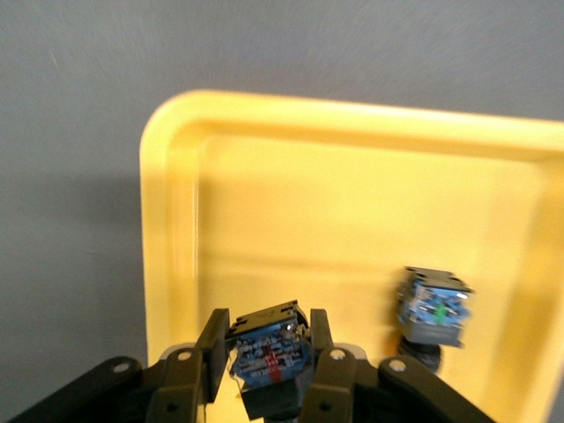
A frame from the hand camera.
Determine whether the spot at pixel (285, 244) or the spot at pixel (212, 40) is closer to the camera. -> spot at pixel (212, 40)
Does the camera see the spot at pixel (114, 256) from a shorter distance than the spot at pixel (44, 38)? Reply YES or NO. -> NO
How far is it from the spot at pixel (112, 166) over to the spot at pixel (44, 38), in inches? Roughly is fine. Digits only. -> 3
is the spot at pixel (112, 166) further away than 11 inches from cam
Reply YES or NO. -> NO
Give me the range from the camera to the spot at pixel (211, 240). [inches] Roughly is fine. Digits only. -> 9
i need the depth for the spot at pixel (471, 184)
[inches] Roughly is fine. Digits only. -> 8
